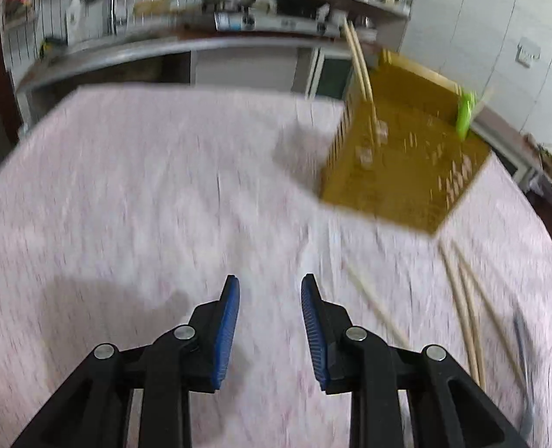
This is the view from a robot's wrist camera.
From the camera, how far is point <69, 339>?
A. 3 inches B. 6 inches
B
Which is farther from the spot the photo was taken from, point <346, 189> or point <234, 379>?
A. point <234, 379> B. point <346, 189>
B
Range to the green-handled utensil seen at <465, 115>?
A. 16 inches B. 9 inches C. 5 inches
B
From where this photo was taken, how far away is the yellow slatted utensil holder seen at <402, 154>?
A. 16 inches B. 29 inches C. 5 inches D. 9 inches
D
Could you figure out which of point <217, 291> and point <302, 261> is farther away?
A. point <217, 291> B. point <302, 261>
B
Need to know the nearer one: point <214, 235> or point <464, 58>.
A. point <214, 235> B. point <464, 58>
A
